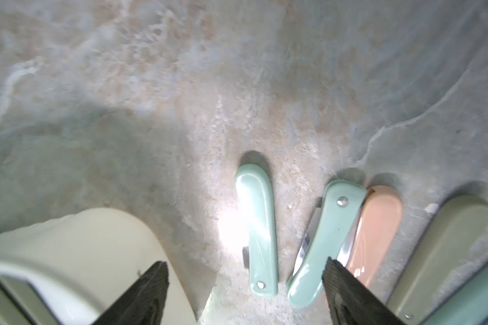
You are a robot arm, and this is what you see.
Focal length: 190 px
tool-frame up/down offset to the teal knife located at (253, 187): 2 centimeters up.
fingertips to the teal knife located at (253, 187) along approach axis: 4 centimeters.
